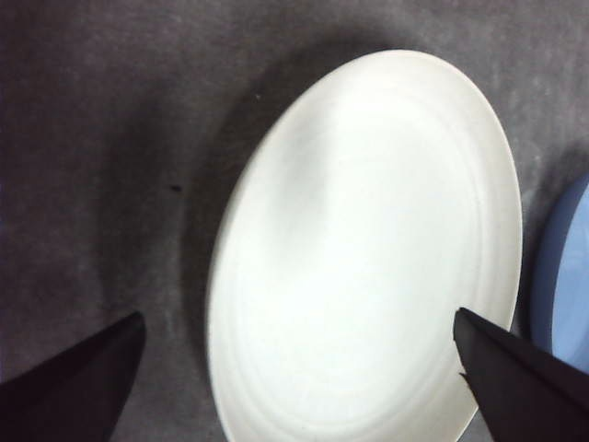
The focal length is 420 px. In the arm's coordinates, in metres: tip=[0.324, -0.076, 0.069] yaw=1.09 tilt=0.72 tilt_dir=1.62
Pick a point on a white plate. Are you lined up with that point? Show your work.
White plate: pixel (368, 259)
Going straight down, the gripper lands at: (237, 299)
Gap right in the picture: about 0.075 m
Gap up in the picture: about 0.010 m
Picture right, in the arm's axes = (cos(yaw), sin(yaw)) = (cos(1.09), sin(1.09)) = (0.462, 0.887)
Picture up, in the arm's axes = (-sin(yaw), cos(yaw)) = (-0.887, 0.462)
Move = gap right * picture right + gap up * picture up = 0.075 * (0.462, 0.887) + 0.010 * (-0.887, 0.462) = (0.026, 0.071) m
Goal = tip + move = (0.324, -0.076) + (0.026, 0.071) = (0.350, -0.005) m
Length of the move = sqrt(0.026^2 + 0.071^2) = 0.076 m
Lined up (within 0.02 m)? 0.076 >= 0.02, so no
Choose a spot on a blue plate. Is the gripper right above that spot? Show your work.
Blue plate: pixel (566, 277)
Going straight down, the gripper lands at: (237, 299)
Gap right in the picture: about 0.308 m
Gap up in the picture: about -0.022 m, ignoring height (the point only appears above the landing spot because of the viewpoint)
Picture right, in the arm's axes = (cos(yaw), sin(yaw)) = (cos(1.09), sin(1.09)) = (0.462, 0.887)
Picture up, in the arm's axes = (-sin(yaw), cos(yaw)) = (-0.887, 0.462)
Move = gap right * picture right + gap up * picture up = 0.308 * (0.462, 0.887) + (-0.022) * (-0.887, 0.462) = (0.162, 0.263) m
Goal = tip + move = (0.324, -0.076) + (0.162, 0.263) = (0.486, 0.187) m
Length of the move = sqrt(0.162^2 + 0.263^2) = 0.309 m
Lined up (within 0.02 m)? 0.309 >= 0.02, so no
